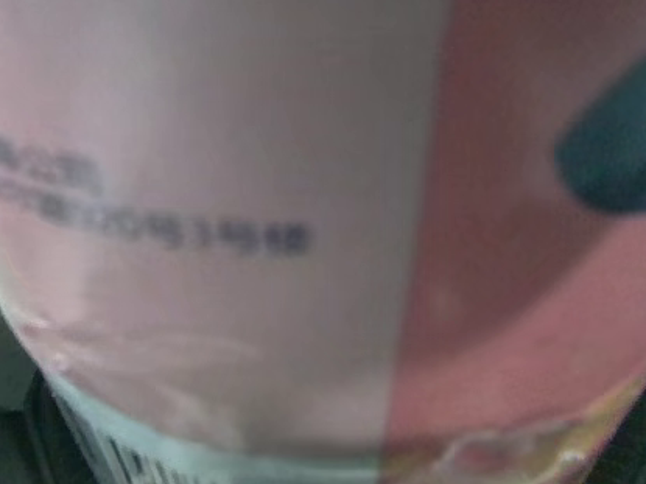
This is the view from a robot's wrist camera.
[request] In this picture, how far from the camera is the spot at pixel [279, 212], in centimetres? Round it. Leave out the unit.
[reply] 5
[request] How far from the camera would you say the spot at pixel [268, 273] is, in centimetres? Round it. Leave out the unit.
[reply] 5
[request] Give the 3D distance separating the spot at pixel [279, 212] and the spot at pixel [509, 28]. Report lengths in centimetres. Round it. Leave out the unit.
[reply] 2
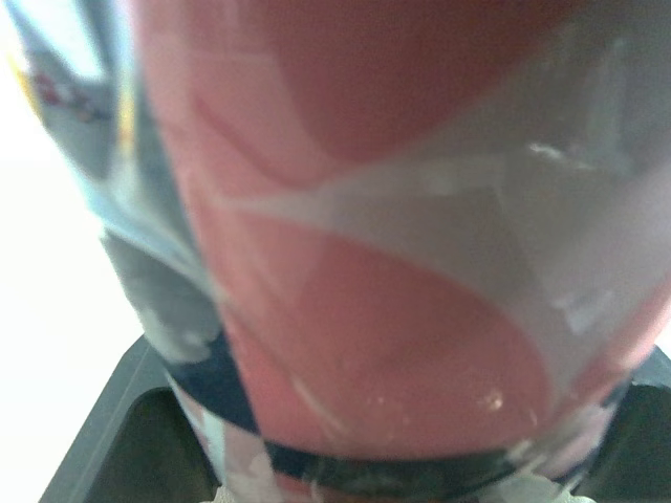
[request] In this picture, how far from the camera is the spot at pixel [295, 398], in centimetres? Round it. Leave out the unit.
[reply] 6
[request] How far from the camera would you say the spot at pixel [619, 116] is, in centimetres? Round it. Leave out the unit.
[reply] 5
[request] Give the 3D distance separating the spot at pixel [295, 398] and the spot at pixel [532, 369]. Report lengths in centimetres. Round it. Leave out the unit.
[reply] 4
